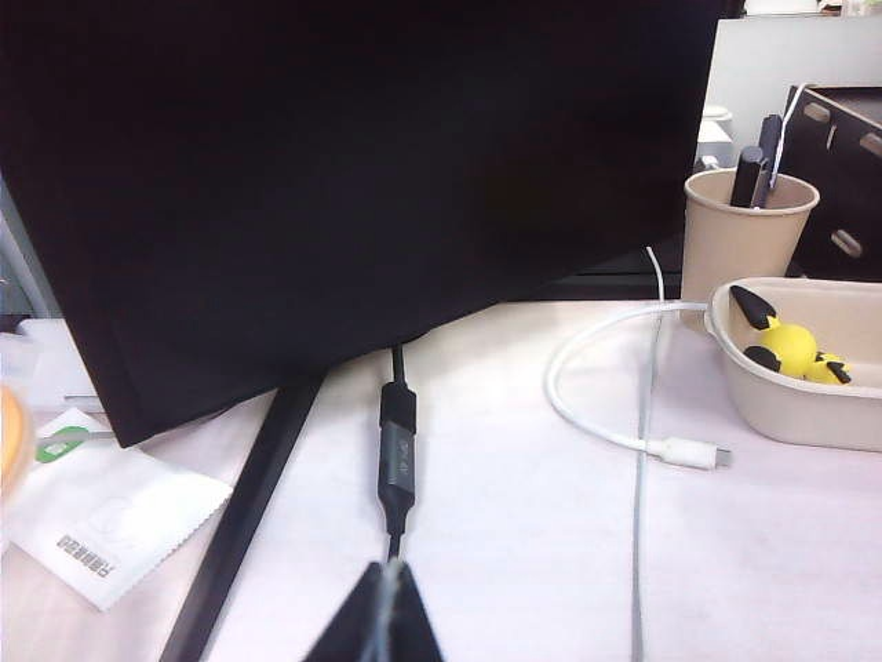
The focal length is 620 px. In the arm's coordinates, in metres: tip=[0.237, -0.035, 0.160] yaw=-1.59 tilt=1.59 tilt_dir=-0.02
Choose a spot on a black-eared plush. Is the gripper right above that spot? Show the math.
Black-eared plush: pixel (786, 349)
Going straight down, the gripper lands: below the image
Error right in the image ≈ 0.186 m
Error up in the image ≈ 0.232 m
Image right, in the arm's axes = (cos(yaw), sin(yaw)) = (cos(-1.59), sin(-1.59)) = (-0.019, -1.000)
Image up, in the arm's axes = (-sin(yaw), cos(yaw)) = (1.000, -0.019)
Move = error right * image right + error up * image up = 0.186 * (-0.019, -1.000) + 0.232 * (1.000, -0.019) = (0.228, -0.190) m
New position = tip + move = (0.237, -0.035) + (0.228, -0.190) = (0.465, -0.225) m
Length of the move = sqrt(0.228^2 + (-0.190)^2) = 0.297 m
Lined up (within 0.02 m)? 0.297 >= 0.02, so no
